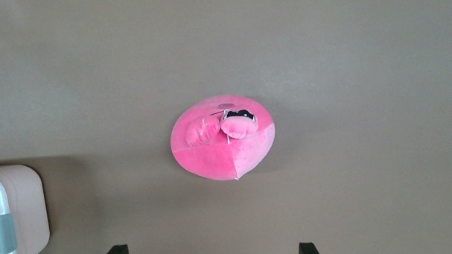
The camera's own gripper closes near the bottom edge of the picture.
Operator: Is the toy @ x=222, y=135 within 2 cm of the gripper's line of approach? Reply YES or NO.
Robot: NO
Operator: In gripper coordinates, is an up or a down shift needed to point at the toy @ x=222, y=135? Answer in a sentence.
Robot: To aim directly at the toy @ x=222, y=135, the end effector must shift, in its own frame, up.
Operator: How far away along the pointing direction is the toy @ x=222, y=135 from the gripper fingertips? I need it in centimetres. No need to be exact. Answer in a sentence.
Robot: The axial distance from the jaws to the toy @ x=222, y=135 is 28 cm.
